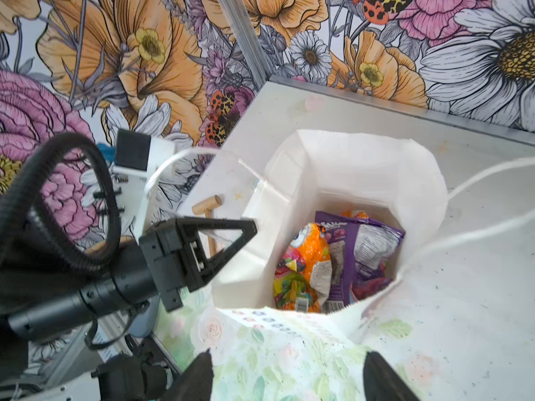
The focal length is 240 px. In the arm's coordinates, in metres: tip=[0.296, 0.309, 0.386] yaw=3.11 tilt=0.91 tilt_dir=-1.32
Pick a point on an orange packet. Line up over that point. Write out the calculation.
Orange packet: pixel (304, 266)
Spot straight below the gripper: (355, 341)
Error right in the image ≈ -0.041 m
Error up in the image ≈ 0.085 m
Image right, in the arm's axes = (cos(yaw), sin(yaw)) = (cos(3.11), sin(3.11)) = (-1.000, 0.032)
Image up, in the arm's axes = (-sin(yaw), cos(yaw)) = (-0.032, -1.000)
Move = error right × image right + error up × image up = -0.041 × (-1.000, 0.032) + 0.085 × (-0.032, -1.000) = (0.038, -0.086) m
Target = tip + move = (0.296, 0.309) + (0.038, -0.086) = (0.334, 0.223) m
Distance to move = √(0.038² + (-0.086)²) = 0.094 m
Lined up before the move (within 0.02 m)? 0.094 ≥ 0.02, so no
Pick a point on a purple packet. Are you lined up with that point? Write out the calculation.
Purple packet: pixel (357, 249)
Spot straight below the gripper: (355, 341)
Error right in the image ≈ 0.026 m
Error up in the image ≈ 0.107 m
Image right, in the arm's axes = (cos(yaw), sin(yaw)) = (cos(3.11), sin(3.11)) = (-1.000, 0.032)
Image up, in the arm's axes = (-sin(yaw), cos(yaw)) = (-0.032, -1.000)
Move = error right × image right + error up × image up = 0.026 × (-1.000, 0.032) + 0.107 × (-0.032, -1.000) = (-0.029, -0.106) m
Target = tip + move = (0.296, 0.309) + (-0.029, -0.106) = (0.267, 0.203) m
Distance to move = √((-0.029)² + (-0.106)²) = 0.110 m
Lined up (within 0.02 m)? 0.110 ≥ 0.02, so no
